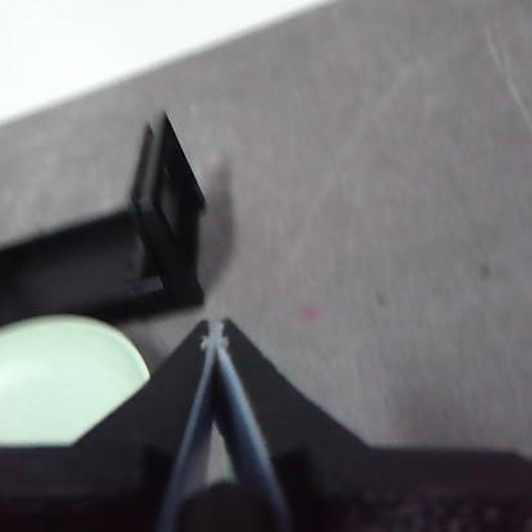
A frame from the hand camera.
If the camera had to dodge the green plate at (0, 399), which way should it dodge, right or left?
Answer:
Right.
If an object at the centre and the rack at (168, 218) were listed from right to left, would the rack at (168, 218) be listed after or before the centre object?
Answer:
After.
